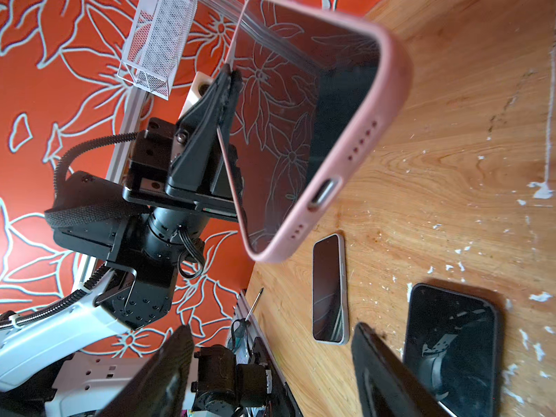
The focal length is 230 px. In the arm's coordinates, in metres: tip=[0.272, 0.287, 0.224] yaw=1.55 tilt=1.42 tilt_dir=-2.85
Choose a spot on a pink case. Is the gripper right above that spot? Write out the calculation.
Pink case: pixel (379, 109)
Going straight down, the gripper lands at: (538, 376)
Gap right in the picture ≈ 0.083 m (as if seen from straight overhead; perspective puts the point's pixel left of the landing spot)
Gap up in the picture ≈ 0.020 m
Picture right, in the arm's axes = (cos(yaw), sin(yaw)) = (cos(1.55), sin(1.55)) = (0.021, 1.000)
Picture up, in the arm's axes = (-sin(yaw), cos(yaw)) = (-1.000, 0.021)
Move = gap right * picture right + gap up * picture up = 0.083 * (0.021, 1.000) + 0.020 * (-1.000, 0.021) = (-0.018, 0.083) m
Goal = tip + move = (0.272, 0.287) + (-0.018, 0.083) = (0.254, 0.370) m
Length of the move = sqrt((-0.018)^2 + 0.083^2) = 0.085 m
Lined up (within 0.02 m)? 0.085 >= 0.02, so no
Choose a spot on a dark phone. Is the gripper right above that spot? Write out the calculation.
Dark phone: pixel (453, 330)
Going straight down, the gripper lands at: (538, 376)
Gap right in the picture ≈ -0.035 m
Gap up in the picture ≈ 0.035 m
Picture right, in the arm's axes = (cos(yaw), sin(yaw)) = (cos(1.55), sin(1.55)) = (0.021, 1.000)
Picture up, in the arm's axes = (-sin(yaw), cos(yaw)) = (-1.000, 0.021)
Move = gap right * picture right + gap up * picture up = -0.035 * (0.021, 1.000) + 0.035 * (-1.000, 0.021) = (-0.036, -0.034) m
Goal = tip + move = (0.272, 0.287) + (-0.036, -0.034) = (0.236, 0.253) m
Length of the move = sqrt((-0.036)^2 + (-0.034)^2) = 0.050 m
Lined up (within 0.02 m)? 0.050 >= 0.02, so no
